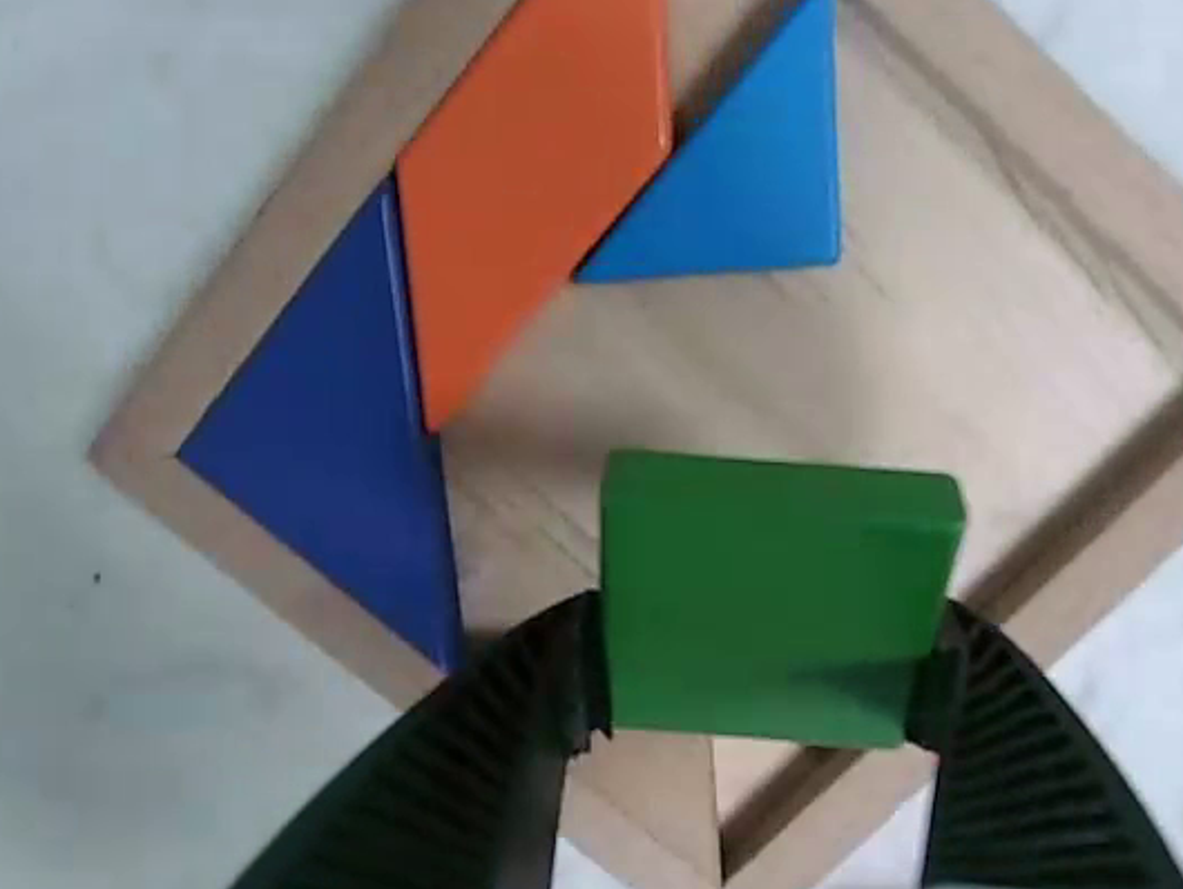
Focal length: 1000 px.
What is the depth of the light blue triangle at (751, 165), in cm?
12.5
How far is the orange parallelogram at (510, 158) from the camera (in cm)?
11.9
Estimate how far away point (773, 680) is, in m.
0.120
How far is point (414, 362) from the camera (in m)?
0.135
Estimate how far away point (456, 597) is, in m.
0.146
